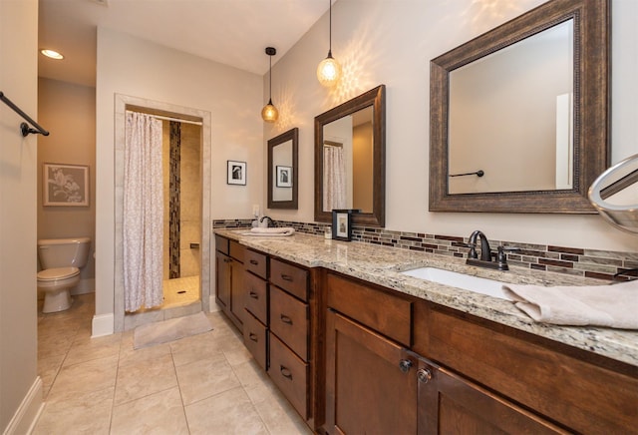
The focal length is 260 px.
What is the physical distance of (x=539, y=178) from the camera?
103 centimetres

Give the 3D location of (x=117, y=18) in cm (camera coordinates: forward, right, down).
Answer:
(224, -173, -171)

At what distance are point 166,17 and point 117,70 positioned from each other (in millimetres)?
678

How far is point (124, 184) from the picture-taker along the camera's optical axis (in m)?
2.43

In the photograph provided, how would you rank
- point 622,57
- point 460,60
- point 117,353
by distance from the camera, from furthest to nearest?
point 117,353 > point 460,60 > point 622,57

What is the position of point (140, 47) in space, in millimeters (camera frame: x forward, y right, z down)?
(2490, -1707, -1622)

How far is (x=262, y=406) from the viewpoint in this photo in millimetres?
1514

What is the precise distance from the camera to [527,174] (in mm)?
1067

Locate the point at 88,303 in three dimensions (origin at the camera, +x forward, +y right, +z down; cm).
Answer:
(307, -271, 101)

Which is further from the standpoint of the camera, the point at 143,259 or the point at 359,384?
the point at 143,259

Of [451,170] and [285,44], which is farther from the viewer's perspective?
[285,44]

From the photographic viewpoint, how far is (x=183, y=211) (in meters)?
4.06

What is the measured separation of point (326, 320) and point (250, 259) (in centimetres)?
80

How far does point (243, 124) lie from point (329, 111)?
4.55 feet

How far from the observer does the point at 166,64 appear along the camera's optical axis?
262cm

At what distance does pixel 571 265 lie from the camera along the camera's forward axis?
3.13 feet

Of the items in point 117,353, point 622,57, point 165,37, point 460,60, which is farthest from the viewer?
point 165,37

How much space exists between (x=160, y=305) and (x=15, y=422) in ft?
5.01

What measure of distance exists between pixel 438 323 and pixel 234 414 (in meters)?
1.33

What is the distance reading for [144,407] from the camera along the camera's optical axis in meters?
1.49

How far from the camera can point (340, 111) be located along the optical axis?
6.48ft

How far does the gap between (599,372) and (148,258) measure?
302 centimetres

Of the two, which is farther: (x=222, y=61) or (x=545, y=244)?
(x=222, y=61)
